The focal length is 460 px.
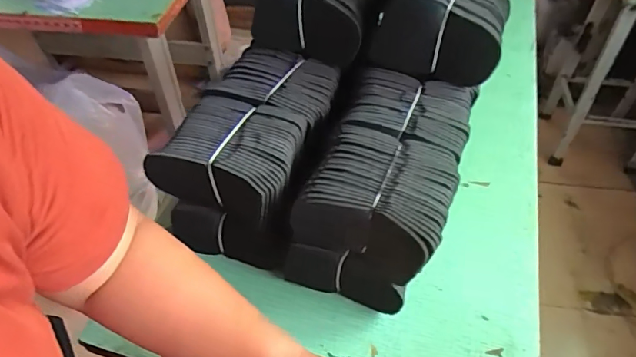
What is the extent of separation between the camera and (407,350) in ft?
1.761

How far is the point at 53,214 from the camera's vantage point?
0.270 meters

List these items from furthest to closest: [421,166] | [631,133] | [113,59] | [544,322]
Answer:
[113,59], [631,133], [544,322], [421,166]

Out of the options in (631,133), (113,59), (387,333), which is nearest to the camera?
(387,333)

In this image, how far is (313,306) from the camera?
57.1 cm

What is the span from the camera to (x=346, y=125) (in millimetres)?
521

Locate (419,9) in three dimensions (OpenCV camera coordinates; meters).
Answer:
(0.119, -0.199, 0.539)

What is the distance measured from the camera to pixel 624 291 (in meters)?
1.335

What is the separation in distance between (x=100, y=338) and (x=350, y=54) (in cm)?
46.6

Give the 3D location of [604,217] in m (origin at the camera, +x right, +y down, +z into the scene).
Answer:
(0.948, 0.130, 1.520)

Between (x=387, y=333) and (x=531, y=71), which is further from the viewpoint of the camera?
(x=531, y=71)

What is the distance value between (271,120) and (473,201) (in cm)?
34.2

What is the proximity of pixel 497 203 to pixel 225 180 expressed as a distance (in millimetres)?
412

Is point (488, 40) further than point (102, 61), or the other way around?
point (102, 61)

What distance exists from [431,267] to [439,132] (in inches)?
7.51

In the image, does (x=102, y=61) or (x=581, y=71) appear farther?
(x=102, y=61)

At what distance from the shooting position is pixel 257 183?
48.0 cm

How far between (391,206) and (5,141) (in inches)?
12.54

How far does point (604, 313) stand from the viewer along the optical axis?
1.321 metres

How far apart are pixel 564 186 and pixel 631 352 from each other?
1.920ft

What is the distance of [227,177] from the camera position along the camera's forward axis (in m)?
0.481

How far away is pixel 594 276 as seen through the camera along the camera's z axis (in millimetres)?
1377

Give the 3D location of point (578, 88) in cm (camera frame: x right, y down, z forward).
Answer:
(96.6, -33.3, 170.0)
